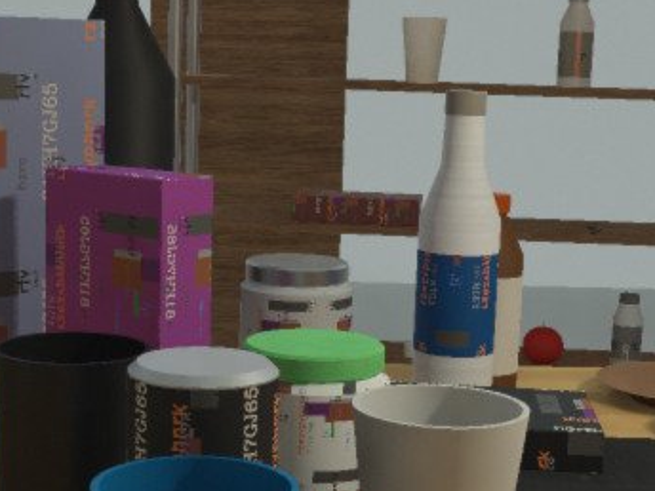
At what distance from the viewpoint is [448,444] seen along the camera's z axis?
23.44 inches

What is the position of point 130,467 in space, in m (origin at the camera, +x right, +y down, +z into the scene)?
(-0.080, 0.090, 0.561)

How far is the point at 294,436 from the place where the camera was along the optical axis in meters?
0.740

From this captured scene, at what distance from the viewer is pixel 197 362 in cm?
60.1

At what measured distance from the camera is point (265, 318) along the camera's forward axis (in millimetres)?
1036

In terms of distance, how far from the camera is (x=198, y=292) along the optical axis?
31.84 inches

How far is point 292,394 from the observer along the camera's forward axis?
29.02 inches

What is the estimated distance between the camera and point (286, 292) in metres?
1.030

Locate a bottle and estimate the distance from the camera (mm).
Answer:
(457,255), 1004 mm

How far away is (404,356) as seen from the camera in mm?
2126
